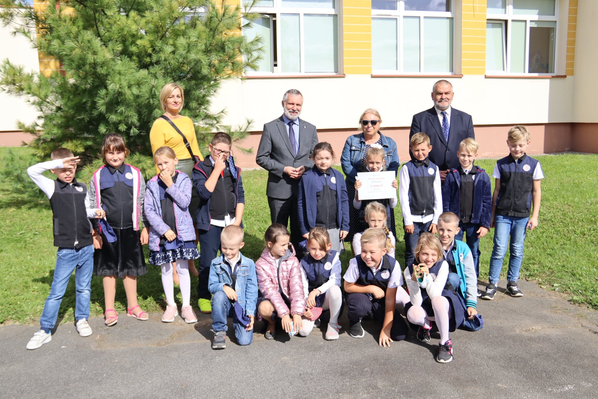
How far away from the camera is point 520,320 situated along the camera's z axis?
4.47 m

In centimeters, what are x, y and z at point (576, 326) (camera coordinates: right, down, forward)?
(245, 112, 431)

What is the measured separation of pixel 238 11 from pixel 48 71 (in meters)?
3.10

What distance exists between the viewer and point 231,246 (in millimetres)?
4082

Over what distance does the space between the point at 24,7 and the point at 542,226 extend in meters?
8.16

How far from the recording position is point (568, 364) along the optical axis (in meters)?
3.59

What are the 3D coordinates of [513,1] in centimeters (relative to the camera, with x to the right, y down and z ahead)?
(592, -548, 1347)

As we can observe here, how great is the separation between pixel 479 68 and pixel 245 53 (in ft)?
25.9

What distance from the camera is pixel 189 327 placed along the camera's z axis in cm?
443

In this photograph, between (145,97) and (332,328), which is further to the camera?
(145,97)

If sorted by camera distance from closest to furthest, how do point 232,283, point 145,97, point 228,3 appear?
point 232,283 < point 145,97 < point 228,3

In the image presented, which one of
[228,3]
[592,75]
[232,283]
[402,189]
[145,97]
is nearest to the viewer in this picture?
[232,283]

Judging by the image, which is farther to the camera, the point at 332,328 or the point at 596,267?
the point at 596,267

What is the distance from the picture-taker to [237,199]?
4875mm

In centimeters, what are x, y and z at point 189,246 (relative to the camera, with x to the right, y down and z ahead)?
(-102, 44, 456)

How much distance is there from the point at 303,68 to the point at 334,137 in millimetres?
1879

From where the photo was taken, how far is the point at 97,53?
6387mm

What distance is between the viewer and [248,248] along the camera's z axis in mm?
6543

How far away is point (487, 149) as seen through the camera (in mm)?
13281

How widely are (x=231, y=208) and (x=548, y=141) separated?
39.2 feet

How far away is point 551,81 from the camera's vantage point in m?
13.5

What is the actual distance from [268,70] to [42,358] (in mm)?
9455

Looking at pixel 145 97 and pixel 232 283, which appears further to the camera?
pixel 145 97
